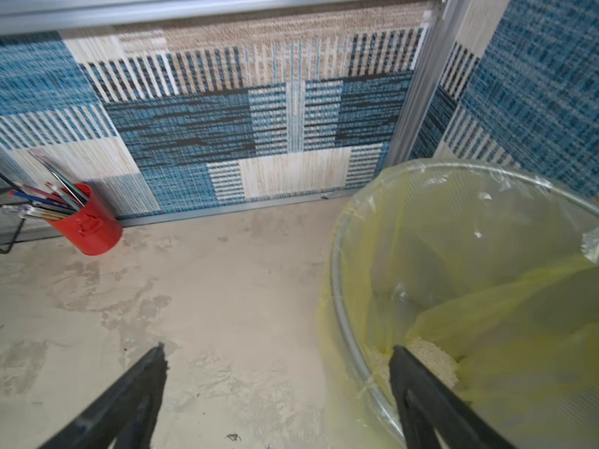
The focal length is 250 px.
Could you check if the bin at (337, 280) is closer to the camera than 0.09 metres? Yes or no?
No
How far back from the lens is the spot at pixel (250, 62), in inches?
16.1 inches
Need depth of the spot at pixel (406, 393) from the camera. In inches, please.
3.5 inches
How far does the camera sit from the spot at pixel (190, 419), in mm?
365 millimetres
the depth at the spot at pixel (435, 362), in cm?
40.8 centimetres
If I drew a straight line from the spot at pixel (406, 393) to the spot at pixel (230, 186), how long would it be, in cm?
55.7 centimetres
